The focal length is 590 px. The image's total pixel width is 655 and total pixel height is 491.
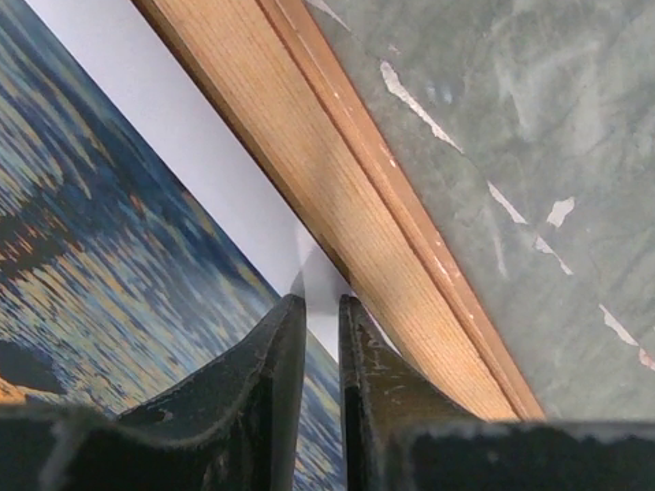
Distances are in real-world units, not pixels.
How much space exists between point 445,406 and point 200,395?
3.4 cm

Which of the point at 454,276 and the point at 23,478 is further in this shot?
the point at 454,276

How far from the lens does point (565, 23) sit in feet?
0.410

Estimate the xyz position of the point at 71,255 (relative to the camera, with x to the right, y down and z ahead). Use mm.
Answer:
(-59, 2, 138)

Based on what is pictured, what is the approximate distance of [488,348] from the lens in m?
0.173

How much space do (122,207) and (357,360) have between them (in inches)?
2.64

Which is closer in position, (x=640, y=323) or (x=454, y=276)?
(x=454, y=276)

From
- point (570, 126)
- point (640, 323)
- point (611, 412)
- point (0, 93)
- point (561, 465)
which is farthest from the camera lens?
point (611, 412)

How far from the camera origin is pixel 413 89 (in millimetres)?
129

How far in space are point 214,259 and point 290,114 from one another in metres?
0.040

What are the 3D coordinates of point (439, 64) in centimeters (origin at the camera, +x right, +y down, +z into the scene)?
(2.4, -3.9, 12.7)

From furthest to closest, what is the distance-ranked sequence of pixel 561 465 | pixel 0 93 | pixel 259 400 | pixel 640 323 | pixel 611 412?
pixel 611 412 → pixel 640 323 → pixel 0 93 → pixel 259 400 → pixel 561 465

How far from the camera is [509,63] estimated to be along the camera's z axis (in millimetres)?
128

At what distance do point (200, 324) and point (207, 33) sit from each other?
0.238ft

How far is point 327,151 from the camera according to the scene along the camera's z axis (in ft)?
0.432

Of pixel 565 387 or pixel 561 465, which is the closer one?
pixel 561 465

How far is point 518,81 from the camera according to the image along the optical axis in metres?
0.131

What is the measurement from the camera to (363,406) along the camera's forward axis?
0.079m

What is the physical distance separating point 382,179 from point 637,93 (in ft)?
0.209

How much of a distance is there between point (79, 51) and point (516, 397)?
155 mm

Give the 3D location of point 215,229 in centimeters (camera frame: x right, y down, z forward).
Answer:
(-2.6, -0.4, 13.8)

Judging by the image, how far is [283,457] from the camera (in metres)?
0.108

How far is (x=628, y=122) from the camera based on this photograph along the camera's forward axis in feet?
0.457
